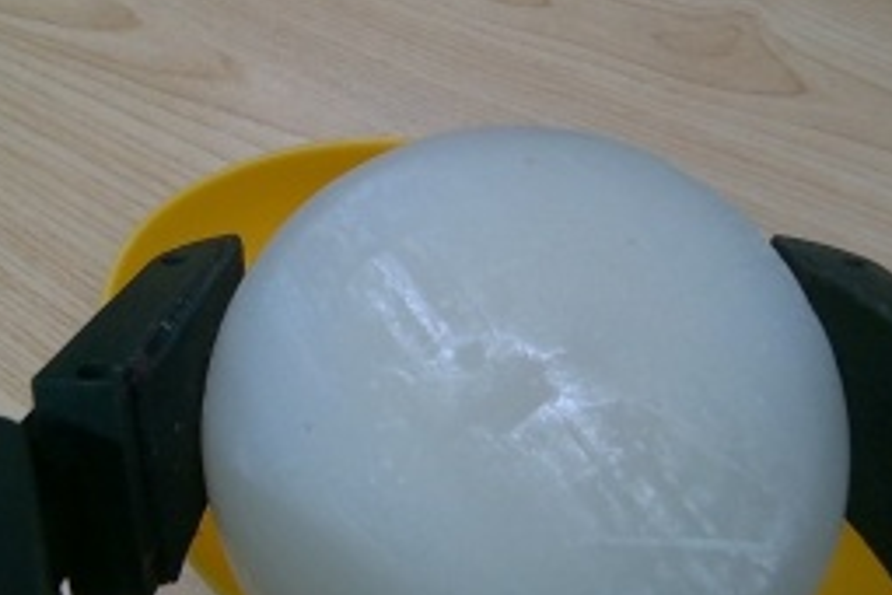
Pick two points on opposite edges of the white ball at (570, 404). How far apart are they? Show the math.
Actual size: about 6.2 cm
Endpoints: (208, 404), (841, 404)
Apparent size = 841 - 208 = 633 px
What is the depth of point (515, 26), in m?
0.199
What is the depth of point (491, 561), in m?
0.062
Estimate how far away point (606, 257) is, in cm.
7.2
